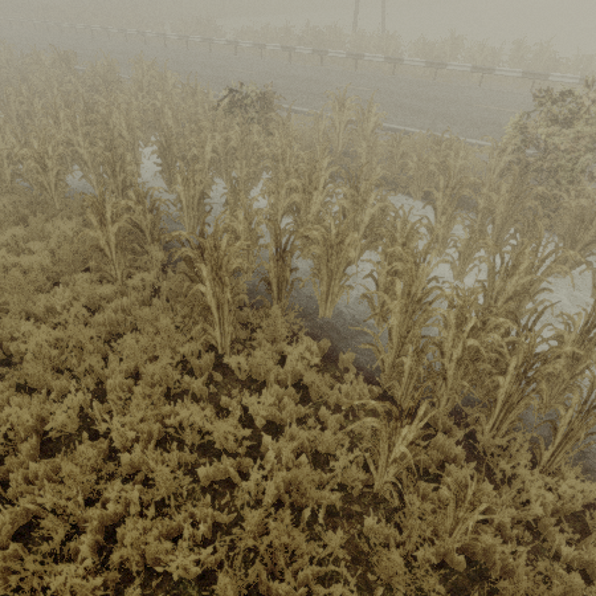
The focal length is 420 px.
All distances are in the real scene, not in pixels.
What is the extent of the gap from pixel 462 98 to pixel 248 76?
9448 millimetres

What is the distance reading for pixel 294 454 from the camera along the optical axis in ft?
17.1

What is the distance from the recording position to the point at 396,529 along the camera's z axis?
4.57 metres

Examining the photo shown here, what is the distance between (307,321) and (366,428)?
7.02ft

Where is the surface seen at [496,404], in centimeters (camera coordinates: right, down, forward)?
(213, 114, 491)

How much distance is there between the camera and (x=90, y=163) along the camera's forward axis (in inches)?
388

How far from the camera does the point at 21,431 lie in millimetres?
4928

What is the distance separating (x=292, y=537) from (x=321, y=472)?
82cm

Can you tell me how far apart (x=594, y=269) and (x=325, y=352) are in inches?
192

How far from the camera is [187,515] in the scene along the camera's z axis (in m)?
4.45

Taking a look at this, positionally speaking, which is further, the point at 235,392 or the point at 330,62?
the point at 330,62

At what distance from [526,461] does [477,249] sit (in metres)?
3.98

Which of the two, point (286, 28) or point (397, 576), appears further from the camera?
point (286, 28)

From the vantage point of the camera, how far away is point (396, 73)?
21.2 meters

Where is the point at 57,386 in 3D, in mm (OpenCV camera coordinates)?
(-3252, 1179, 5559)

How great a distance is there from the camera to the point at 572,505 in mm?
4584

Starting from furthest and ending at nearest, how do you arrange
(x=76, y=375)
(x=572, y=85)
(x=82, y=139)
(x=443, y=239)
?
(x=572, y=85), (x=82, y=139), (x=443, y=239), (x=76, y=375)

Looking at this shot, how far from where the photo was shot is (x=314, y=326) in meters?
6.98

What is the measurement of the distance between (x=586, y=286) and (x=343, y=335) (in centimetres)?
497

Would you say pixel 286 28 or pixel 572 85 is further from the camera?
pixel 286 28

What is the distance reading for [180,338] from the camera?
6115 mm

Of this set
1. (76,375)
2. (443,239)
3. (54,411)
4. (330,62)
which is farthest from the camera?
(330,62)
